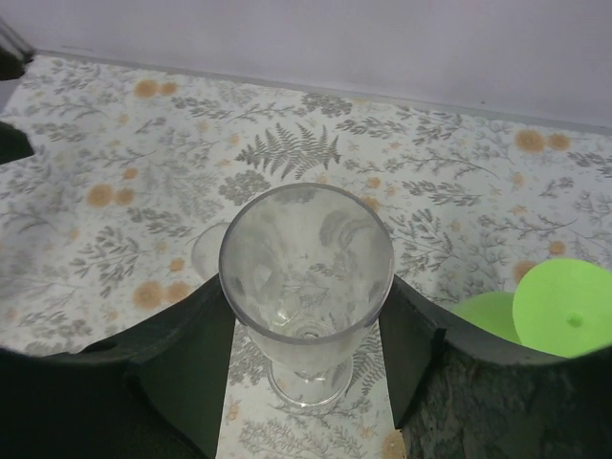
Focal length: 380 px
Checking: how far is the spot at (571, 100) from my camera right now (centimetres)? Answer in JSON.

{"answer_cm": 52.4}

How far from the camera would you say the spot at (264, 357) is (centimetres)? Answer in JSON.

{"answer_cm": 46.3}

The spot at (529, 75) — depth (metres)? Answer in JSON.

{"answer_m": 0.501}

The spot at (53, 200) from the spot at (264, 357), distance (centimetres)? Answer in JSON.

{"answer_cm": 40.6}

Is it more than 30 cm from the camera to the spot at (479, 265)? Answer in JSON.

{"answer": true}

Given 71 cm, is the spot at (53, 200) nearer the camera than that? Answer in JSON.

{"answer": true}

